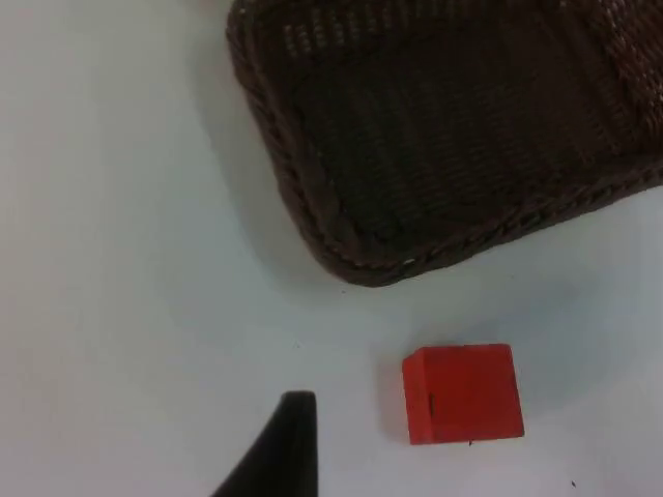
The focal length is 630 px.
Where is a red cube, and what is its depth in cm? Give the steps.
Position in the image: (463, 393)
Edges: (405, 400), (517, 386)
Apparent size = sqrt((517 - 405)**2 + (400 - 386)**2) = 113 px
Real size ~ 6.4 cm
Depth = focal length * real size / apparent size = 630 * 6.4 / 113 = 35.7 cm
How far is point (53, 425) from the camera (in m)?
0.345
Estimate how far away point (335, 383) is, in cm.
37.2
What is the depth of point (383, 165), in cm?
40.3
